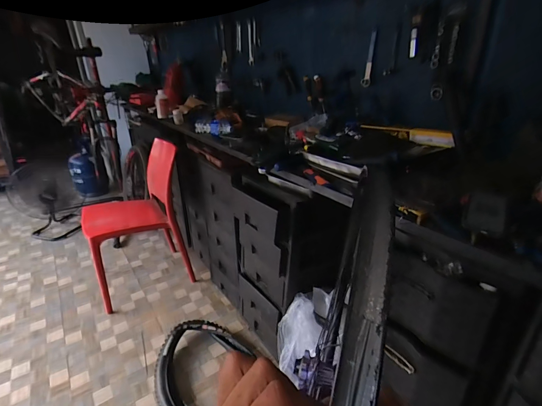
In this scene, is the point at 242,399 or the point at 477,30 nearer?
the point at 242,399

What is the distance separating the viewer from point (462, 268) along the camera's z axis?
56.3 cm

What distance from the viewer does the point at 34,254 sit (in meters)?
2.130

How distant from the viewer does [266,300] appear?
4.281ft

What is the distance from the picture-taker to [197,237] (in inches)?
79.80

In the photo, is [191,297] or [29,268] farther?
[29,268]

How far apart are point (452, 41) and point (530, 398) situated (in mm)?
854

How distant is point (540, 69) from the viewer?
2.229 feet

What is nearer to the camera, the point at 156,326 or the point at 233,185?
the point at 233,185

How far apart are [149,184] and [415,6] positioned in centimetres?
161.3

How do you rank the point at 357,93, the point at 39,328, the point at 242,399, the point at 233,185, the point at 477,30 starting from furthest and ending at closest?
the point at 39,328 > the point at 233,185 > the point at 357,93 > the point at 477,30 > the point at 242,399

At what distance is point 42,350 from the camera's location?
55.70 inches

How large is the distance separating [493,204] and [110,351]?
1569 mm

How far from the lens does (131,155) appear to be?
257.2 cm

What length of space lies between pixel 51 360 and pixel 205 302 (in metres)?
0.710

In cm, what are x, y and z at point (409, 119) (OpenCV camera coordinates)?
(44.5, -26.8, 99.0)

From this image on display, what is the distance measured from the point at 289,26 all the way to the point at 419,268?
1.179m

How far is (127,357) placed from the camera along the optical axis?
1382mm

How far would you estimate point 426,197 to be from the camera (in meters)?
0.685

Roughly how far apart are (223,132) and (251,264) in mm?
619

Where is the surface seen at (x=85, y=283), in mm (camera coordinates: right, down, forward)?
(-1096, 477, 1827)

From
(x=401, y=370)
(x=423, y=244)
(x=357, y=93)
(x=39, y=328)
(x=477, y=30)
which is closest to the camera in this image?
(x=423, y=244)

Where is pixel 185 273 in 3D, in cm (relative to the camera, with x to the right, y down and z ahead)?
(-52.8, 43.9, 190.9)
